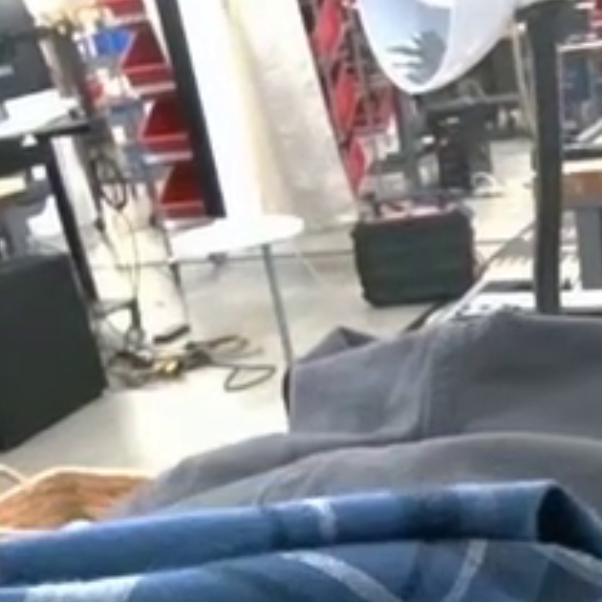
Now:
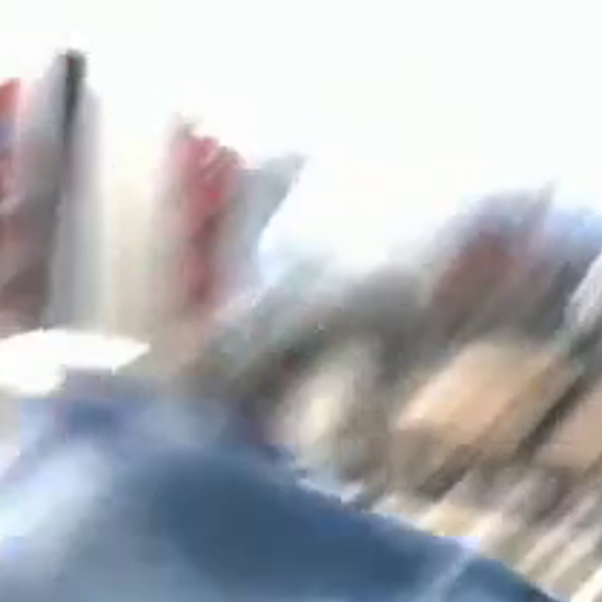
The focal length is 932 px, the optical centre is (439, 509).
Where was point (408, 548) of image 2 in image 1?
moved
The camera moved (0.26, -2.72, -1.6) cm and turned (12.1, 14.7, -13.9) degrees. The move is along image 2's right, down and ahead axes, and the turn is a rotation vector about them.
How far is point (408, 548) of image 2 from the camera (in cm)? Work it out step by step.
In image 1: it moved, so can't triangulate
Depth by eye ≈ 9.6 cm
